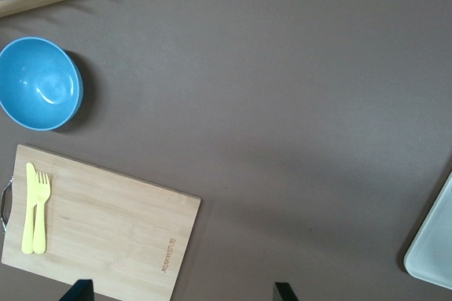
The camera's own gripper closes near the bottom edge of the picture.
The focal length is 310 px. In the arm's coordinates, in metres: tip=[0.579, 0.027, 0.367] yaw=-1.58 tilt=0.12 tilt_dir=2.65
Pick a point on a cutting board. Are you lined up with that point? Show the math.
Cutting board: pixel (106, 228)
Going straight down, the gripper lands at: (209, 177)
Error right in the image: about -0.185 m
Error up in the image: about -0.089 m
Image right, in the arm's axes = (cos(yaw), sin(yaw)) = (cos(-1.58), sin(-1.58)) = (-0.009, -1.000)
Image up, in the arm's axes = (-sin(yaw), cos(yaw)) = (1.000, -0.009)
Move = error right * image right + error up * image up = -0.185 * (-0.009, -1.000) + (-0.089) * (1.000, -0.009) = (-0.087, 0.186) m
Goal = tip + move = (0.579, 0.027) + (-0.087, 0.186) = (0.492, 0.213) m
Length of the move = sqrt((-0.087)^2 + 0.186^2) = 0.205 m
Lined up (within 0.02 m)? 0.205 >= 0.02, so no
